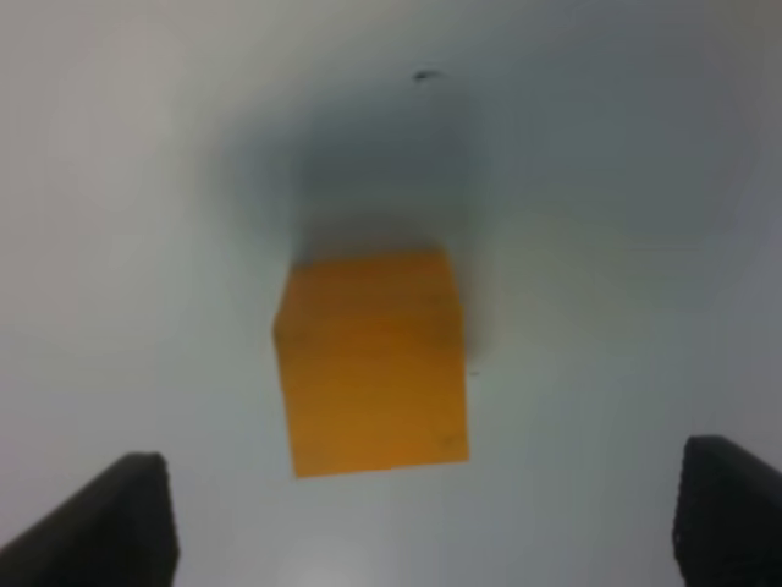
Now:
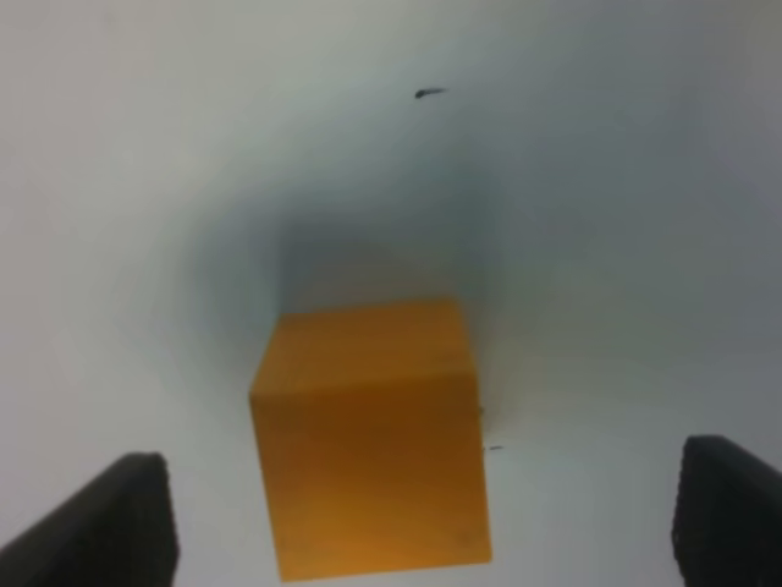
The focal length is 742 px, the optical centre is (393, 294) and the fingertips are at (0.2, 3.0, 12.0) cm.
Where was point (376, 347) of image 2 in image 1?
[375, 293]
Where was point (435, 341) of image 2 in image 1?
[426, 287]
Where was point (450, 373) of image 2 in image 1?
[439, 313]
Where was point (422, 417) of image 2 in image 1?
[414, 348]
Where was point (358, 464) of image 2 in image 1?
[360, 387]
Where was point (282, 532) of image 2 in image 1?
[298, 439]
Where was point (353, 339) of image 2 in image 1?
[354, 286]
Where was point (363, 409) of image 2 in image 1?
[364, 343]
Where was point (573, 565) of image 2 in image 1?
[539, 465]
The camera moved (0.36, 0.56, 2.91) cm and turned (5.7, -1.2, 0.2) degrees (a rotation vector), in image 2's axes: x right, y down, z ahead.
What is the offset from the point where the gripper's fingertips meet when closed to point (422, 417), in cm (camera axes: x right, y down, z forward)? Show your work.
Same point in image 1: (414, 348)
Lens distortion: small
Without the rotation = (414, 348) rotated by (-5.7, 1.2, -0.2) degrees = (430, 423)
Shift in x = 430 - 422 = 8 px, too small to triangulate
Depth by eye ≈ 11.7 cm
Right of the camera = (x - centre x) · depth / focal length = (422 - 393) · 11.7 / 742 = 0.5 cm
Down from the camera = (y - centre y) · depth / focal length = (417 - 294) · 11.7 / 742 = 1.9 cm
From the fingertips = (right, down, depth) - fingertips = (0.5, 1.9, 11.7) - (0.2, 3.0, 12.0) = (0.3, -1.1, -0.3) cm
If I closed now, would that point be between the fingertips? maybe
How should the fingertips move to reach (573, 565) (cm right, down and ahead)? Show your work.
Same point in image 1: (539, 465)
Lens distortion: small
Without the rotation = (539, 465) rotated by (-5.7, 1.2, -0.2) degrees = (560, 545)
Shift in y = 545 - 565 = -20 px
Pixels from centre = 545 - 294 = 251 px
Depth = (focal length · move down - pixels from centre · move ahead) / shift = (742 · 0.56 - 251 · 2.91) / (-20) = (415.52 - 730.41) / (-20) = -314.89 / (-20) = 15.7 cm
Right of the camera = (x - centre x) · depth / focal length = (573 - 393) · 15.7 / 742 = 3.8 cm
Down from the camera = (y - centre y) · depth / focal length = (565 - 294) · 15.7 / 742 = 5.7 cm
From the fingertips = (right, down, depth) - fingertips = (3.8, 5.7, 15.7) - (0.2, 3.0, 12.0) = (3.6, 2.7, 3.7) cm
If I closed now, would that point be between the fingertips? no
